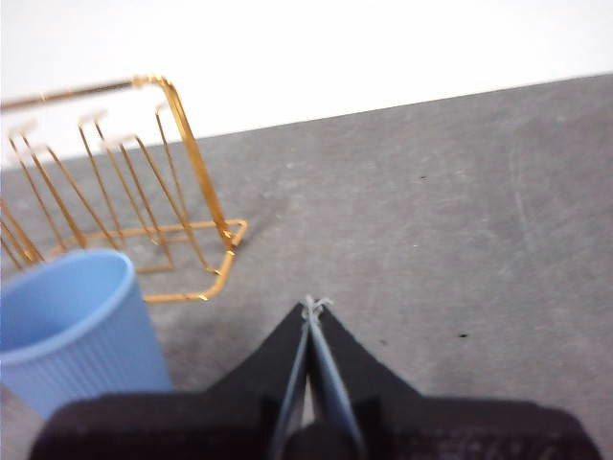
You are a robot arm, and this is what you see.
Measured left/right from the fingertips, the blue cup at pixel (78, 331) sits 0.107 m to the left.
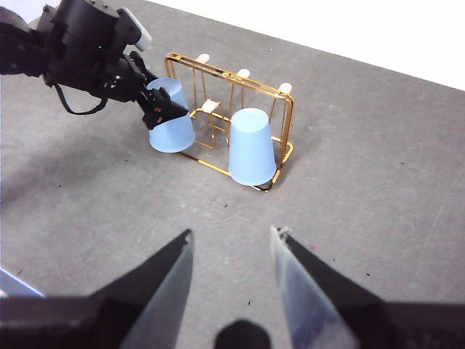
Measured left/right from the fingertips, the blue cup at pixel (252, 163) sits 0.022 m to the right.
